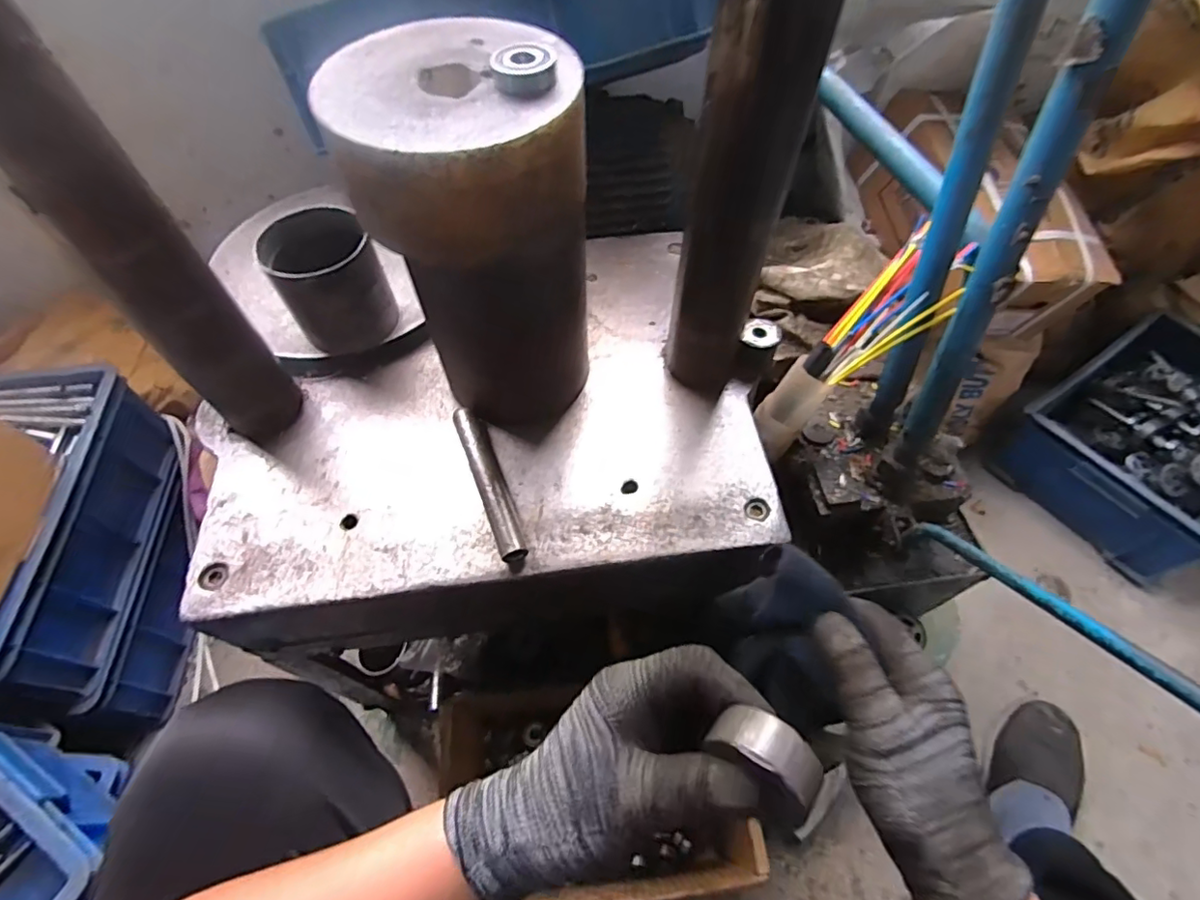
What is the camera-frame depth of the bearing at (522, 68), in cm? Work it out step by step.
Opposite edges: (489, 70), (555, 70)
Actual size across the line of sight ~ 3.6 cm
Size in pixels = 555 - 489 = 66 px
Focal length ~ 560 px
Distance = focal length * actual size / size in pixels = 560 * 3.6 / 66 = 30.5 cm
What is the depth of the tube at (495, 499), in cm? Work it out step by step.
Opposite edges: (462, 407), (518, 570)
Actual size across the line of sight ~ 14.0 cm
Size in pixels = sqrt((518 - 462)**2 + (570 - 407)**2) = 172 px
Distance = focal length * actual size / size in pixels = 560 * 14.0 / 172 = 45.6 cm
